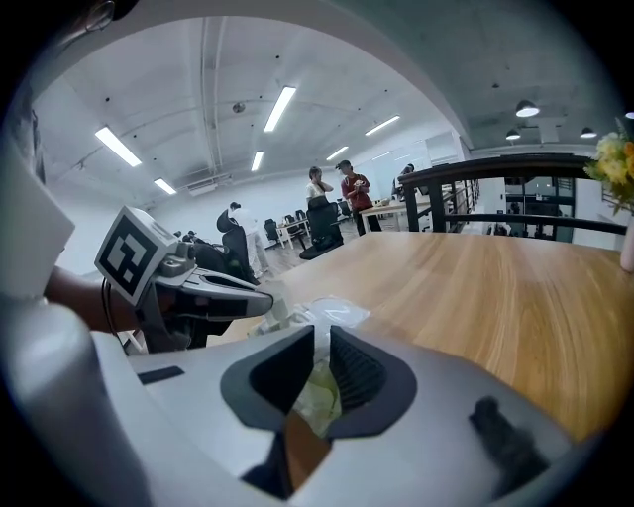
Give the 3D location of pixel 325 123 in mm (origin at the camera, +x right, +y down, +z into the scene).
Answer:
(188, -4144, 3877)

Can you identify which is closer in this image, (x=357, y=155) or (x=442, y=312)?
(x=442, y=312)

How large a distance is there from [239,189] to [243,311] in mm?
6020

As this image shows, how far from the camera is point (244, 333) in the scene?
0.283 metres

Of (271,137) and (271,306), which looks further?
(271,137)

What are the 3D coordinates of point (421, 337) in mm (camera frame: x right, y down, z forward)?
(142, 117, 169)

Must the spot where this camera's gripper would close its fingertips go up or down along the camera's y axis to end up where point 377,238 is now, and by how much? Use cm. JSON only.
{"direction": "up", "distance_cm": 12.2}

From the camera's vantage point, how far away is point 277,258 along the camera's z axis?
4.131 metres

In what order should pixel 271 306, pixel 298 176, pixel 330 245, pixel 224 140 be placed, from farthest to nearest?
pixel 298 176 > pixel 224 140 > pixel 330 245 > pixel 271 306

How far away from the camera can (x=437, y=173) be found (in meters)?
0.521

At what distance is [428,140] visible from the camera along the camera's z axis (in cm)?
334.2

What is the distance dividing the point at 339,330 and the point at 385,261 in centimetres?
37.0

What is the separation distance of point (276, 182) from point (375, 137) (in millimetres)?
4109

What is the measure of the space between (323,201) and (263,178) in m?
4.347

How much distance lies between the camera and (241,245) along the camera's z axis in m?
1.137

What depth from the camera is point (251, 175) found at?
4.917 meters

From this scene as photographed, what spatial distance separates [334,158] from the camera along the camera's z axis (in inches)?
226.09

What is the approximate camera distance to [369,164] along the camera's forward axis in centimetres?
518.7

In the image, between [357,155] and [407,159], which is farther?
[357,155]

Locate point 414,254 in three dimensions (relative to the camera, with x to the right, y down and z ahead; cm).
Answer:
(27.9, 0.5, 39.6)

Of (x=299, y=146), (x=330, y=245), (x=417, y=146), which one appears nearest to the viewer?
(x=330, y=245)

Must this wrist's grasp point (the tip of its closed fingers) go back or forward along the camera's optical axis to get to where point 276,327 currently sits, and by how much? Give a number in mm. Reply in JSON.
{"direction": "forward", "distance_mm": 69}

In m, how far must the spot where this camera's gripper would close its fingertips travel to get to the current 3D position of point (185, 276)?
0.142

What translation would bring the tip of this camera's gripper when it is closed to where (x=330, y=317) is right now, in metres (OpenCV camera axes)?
(0.022, 0.034, 0.087)

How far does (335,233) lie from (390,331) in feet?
6.098

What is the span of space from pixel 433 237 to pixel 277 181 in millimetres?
6005

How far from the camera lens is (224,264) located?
113.5cm
